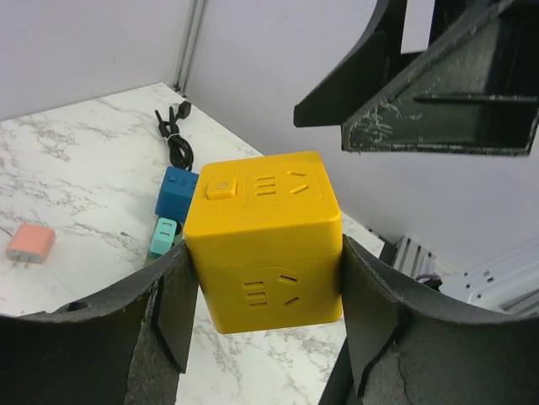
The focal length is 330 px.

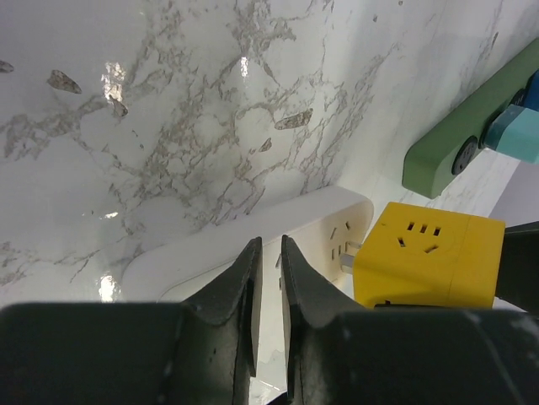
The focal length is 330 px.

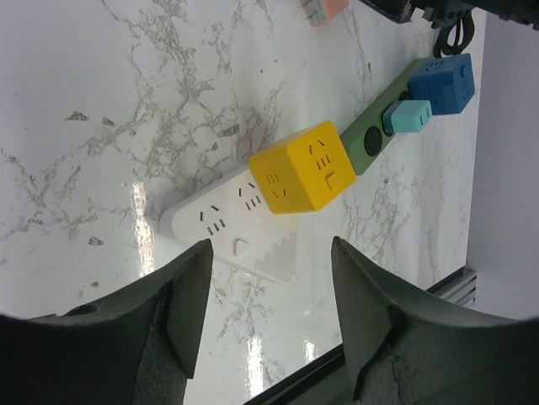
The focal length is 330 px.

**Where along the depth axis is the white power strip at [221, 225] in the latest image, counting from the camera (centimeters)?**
That's 27.9 cm.

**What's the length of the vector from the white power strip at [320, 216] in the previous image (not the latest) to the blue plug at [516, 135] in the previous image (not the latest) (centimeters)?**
Just about 20.8 cm.

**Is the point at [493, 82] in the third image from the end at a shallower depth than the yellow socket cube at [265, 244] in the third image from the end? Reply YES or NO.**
NO

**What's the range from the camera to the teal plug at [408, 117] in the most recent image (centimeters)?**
Maybe 39.0 cm.

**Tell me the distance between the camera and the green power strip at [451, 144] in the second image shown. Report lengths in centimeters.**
It's 27.3 cm away.

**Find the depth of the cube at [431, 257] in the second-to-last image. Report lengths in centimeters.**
Estimated at 14.9 cm.

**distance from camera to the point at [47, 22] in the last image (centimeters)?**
The point at [47, 22] in the last image sits about 21.4 cm away.

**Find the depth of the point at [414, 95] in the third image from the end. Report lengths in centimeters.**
It's 14.1 cm away.

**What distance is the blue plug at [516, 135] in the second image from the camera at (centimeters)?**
It's about 27.2 cm away.

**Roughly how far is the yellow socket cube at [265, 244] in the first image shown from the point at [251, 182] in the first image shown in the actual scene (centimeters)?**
About 3.4 cm.

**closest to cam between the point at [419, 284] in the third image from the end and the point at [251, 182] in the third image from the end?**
The nearer one is the point at [419, 284] in the third image from the end.

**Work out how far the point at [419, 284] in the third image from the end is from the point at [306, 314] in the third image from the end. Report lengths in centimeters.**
roughly 6.3 cm

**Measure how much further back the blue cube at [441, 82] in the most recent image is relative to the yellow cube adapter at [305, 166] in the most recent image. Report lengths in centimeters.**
Estimated 15.8 cm.

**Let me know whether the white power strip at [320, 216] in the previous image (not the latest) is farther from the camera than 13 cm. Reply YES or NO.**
YES

